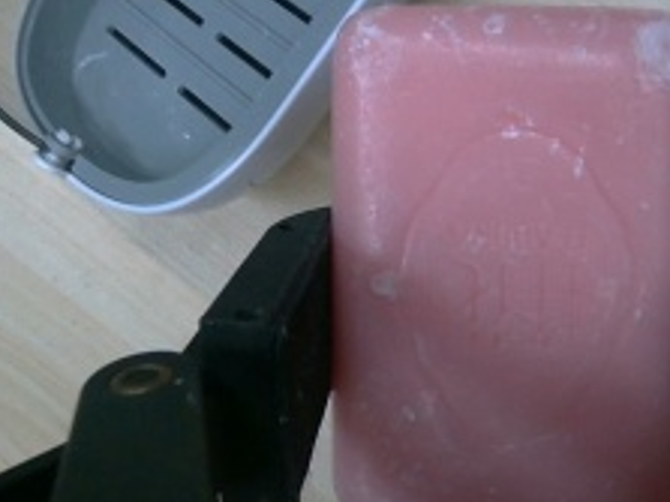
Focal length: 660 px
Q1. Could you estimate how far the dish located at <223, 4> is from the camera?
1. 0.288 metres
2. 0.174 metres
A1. 2

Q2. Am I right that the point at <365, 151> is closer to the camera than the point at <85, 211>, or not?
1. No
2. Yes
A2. 2

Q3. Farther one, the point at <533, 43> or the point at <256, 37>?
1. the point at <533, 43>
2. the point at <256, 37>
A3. 2

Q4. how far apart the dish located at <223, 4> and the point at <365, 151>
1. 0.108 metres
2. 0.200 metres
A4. 1

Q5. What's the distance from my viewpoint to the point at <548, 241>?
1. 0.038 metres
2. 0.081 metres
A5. 2

